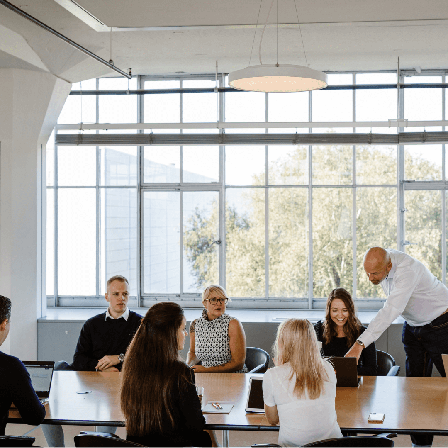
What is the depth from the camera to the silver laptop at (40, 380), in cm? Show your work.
Opposite edges: (41, 361), (41, 399)
True size parallel to the image plane ≈ 26.2 cm
Apparent size = 399 - 361 = 38 px
Focal length ≈ 550 px
Distance from the camera = focal length * true size / apparent size = 550 * 26.2 / 38 = 379.2 cm
